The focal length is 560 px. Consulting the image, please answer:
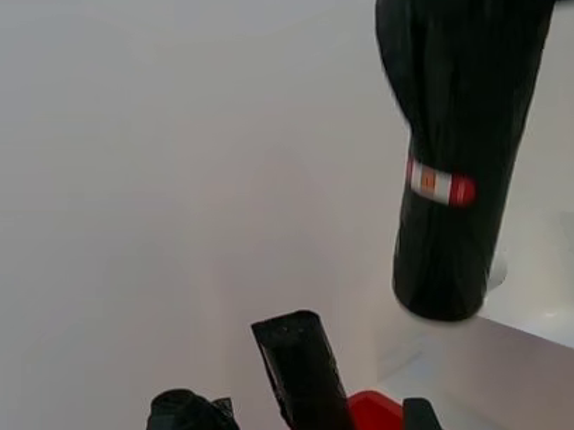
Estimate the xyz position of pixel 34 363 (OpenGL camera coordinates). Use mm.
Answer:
(-190, -111, -403)

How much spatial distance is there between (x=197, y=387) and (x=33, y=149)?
0.234 meters

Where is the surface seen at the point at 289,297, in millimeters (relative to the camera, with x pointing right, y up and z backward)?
(2, -75, -505)

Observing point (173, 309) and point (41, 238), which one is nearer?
point (41, 238)

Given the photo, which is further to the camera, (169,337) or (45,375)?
(169,337)

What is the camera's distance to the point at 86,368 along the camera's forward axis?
42.2 cm

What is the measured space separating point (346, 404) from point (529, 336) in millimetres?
130

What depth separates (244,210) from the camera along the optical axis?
478 mm

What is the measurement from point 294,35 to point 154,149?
0.160 metres

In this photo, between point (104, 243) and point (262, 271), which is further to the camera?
point (262, 271)

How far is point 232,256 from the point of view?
475mm

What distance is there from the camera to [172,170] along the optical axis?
445mm

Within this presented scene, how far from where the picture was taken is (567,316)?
56.6 cm

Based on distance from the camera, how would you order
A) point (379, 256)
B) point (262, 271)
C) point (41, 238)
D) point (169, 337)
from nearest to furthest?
point (41, 238)
point (169, 337)
point (262, 271)
point (379, 256)

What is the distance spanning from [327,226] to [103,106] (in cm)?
22.4

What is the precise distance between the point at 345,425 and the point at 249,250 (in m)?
0.172

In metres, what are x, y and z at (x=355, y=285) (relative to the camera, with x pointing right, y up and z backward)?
(0.066, -0.069, -0.541)

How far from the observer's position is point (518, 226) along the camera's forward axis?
56.5 cm

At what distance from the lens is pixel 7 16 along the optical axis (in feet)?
1.251

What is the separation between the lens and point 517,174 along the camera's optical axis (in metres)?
0.636

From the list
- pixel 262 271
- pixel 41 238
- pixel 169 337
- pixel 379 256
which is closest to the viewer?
pixel 41 238

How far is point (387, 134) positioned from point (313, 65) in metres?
0.102

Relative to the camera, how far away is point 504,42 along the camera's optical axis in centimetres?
18.0
